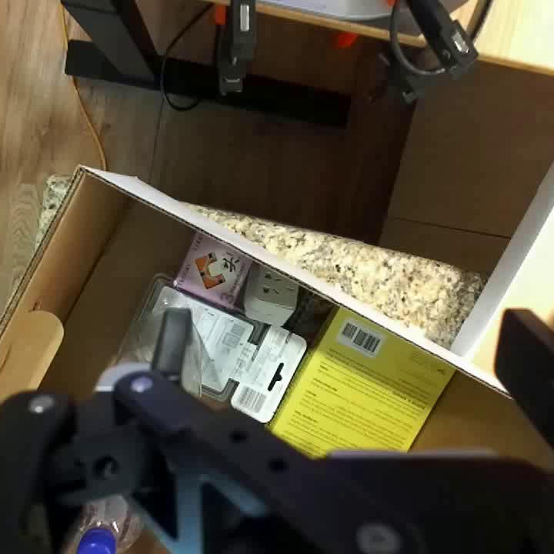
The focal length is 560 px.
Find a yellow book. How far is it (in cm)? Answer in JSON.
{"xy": [372, 382], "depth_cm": 58.4}
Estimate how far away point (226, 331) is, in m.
0.576
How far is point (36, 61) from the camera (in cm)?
137.8
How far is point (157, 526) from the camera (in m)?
0.109
